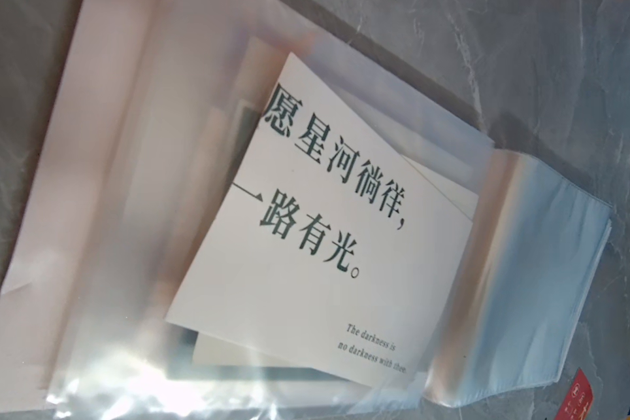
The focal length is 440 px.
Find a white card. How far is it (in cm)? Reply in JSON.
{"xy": [332, 299], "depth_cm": 18.2}
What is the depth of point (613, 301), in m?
0.478
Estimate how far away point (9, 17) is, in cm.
11.4
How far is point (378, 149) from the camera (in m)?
0.184
